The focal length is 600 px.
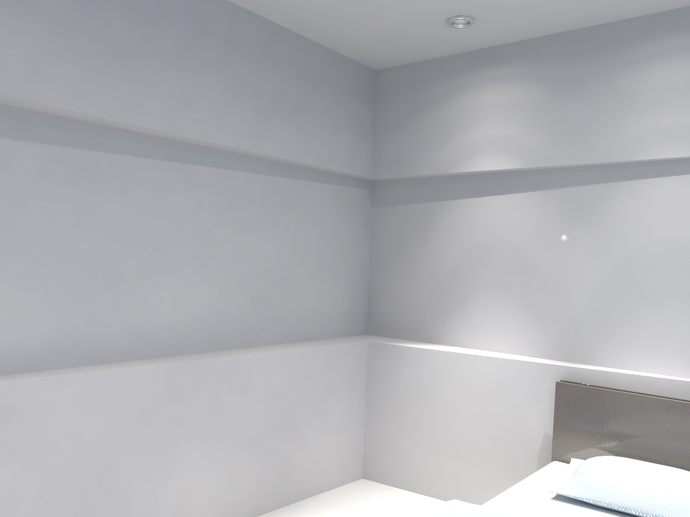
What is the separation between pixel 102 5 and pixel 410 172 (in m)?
2.09

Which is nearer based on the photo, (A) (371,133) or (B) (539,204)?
(B) (539,204)

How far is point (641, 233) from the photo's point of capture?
3125 millimetres

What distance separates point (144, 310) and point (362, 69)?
218cm

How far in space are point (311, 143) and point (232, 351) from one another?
1.33 m

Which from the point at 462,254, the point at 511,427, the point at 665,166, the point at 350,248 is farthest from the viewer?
the point at 350,248

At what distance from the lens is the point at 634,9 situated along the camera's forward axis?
3023mm

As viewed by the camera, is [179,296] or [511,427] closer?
[179,296]

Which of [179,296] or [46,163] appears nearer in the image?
[46,163]

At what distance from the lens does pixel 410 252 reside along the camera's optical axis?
13.3 ft

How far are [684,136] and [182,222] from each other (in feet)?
8.38

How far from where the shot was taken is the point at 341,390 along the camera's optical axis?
374 centimetres

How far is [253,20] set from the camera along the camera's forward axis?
3.24 metres

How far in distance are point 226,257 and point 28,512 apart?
4.90 ft

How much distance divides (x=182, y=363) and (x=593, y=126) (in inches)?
97.8

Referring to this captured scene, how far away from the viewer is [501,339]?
361cm

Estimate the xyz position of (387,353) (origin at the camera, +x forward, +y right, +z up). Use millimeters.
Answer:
(3833, 270, -612)

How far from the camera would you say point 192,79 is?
9.64 ft

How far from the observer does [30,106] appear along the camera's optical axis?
243 cm

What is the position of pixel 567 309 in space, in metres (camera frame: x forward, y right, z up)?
(3.36, 1.25, -0.29)

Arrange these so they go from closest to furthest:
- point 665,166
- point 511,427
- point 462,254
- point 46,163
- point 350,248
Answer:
1. point 46,163
2. point 665,166
3. point 511,427
4. point 462,254
5. point 350,248

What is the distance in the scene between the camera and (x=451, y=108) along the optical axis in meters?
3.77

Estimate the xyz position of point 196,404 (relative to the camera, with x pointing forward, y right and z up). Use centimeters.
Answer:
(297, -74, -73)
